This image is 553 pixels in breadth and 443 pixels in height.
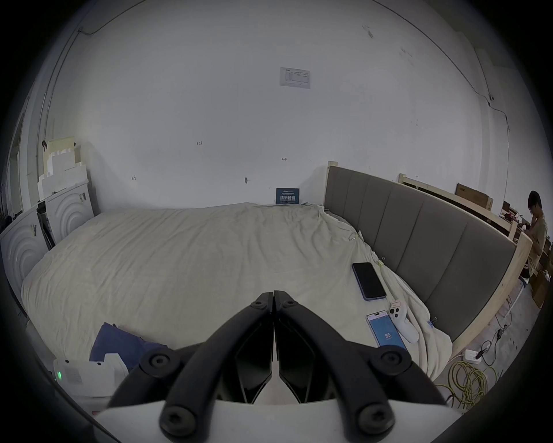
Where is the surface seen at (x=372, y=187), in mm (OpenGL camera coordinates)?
(413, 151, -621)

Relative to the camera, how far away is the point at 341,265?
54.2cm

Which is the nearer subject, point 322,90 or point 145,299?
point 145,299

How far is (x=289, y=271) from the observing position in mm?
529

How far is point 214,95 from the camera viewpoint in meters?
0.868

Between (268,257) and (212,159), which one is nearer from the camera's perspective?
(268,257)

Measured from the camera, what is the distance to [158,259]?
522 mm

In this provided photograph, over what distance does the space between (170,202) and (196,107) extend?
29.67 inches

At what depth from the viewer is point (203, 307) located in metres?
0.376

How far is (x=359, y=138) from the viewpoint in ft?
3.638

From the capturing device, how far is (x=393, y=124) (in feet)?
3.473

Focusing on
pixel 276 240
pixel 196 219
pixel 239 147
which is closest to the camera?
pixel 276 240

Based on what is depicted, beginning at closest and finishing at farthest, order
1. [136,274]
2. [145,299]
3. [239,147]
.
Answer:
[145,299] → [136,274] → [239,147]

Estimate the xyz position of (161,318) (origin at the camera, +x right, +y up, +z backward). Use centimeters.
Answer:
(-30.7, -25.6, -31.3)

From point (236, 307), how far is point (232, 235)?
39.3 cm

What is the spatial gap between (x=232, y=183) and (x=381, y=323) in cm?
116.2

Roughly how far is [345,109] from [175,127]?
1.285 metres

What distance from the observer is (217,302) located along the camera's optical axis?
15.71 inches

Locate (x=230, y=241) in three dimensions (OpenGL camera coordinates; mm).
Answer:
(-199, -85, -681)

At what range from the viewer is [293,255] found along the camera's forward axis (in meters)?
0.608

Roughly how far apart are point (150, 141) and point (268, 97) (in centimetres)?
95.0

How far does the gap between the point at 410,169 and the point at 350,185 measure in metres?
1.127

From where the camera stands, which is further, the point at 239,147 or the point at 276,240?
the point at 239,147
